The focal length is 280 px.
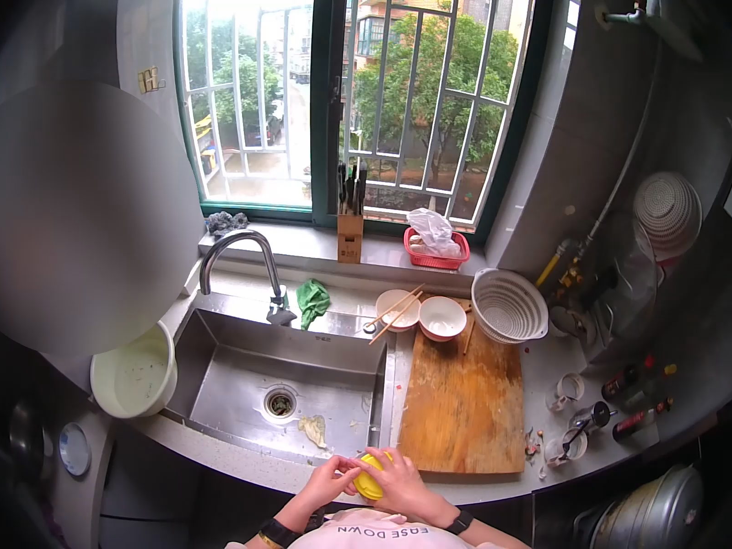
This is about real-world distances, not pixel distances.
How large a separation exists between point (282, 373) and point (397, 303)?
46.7cm

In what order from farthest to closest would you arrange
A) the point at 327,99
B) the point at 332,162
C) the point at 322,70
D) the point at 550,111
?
the point at 332,162
the point at 327,99
the point at 322,70
the point at 550,111

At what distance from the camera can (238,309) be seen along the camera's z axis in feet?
2.572

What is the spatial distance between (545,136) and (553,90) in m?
0.122

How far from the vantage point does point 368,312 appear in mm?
830

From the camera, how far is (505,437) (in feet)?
1.751

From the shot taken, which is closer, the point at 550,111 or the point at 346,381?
the point at 550,111

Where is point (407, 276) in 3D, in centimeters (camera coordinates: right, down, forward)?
(12.9, 0.5, 87.1)

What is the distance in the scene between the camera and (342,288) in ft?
2.951

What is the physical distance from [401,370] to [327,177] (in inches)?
23.55

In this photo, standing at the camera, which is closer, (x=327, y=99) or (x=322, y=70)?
(x=322, y=70)

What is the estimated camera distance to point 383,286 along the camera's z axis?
882mm

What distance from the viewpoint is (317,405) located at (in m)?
0.836

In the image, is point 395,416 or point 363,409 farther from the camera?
point 363,409

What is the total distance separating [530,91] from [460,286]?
24.07 inches

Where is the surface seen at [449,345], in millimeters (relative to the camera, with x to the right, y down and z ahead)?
(225, 195, 723)

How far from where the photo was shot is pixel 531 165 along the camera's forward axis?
1.963 ft

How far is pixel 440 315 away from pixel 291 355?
1.765 ft

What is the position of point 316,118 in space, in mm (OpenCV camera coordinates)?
(-134, -415, 660)

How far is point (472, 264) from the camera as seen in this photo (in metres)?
0.882

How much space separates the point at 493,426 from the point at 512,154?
0.726 metres

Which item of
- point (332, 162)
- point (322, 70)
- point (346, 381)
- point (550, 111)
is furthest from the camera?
point (346, 381)

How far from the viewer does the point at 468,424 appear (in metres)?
0.565
